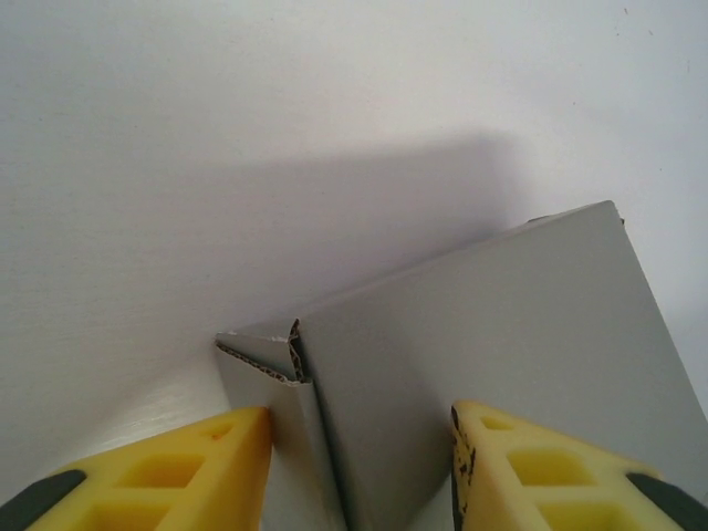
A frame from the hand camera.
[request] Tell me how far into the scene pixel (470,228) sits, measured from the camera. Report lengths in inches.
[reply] 7.3
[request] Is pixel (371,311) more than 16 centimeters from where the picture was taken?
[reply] no
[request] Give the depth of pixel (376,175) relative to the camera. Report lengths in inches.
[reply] 5.9
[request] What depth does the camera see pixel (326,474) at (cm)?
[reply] 7.9
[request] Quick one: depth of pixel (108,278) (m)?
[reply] 0.097
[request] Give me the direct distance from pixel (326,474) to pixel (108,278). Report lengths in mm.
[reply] 64
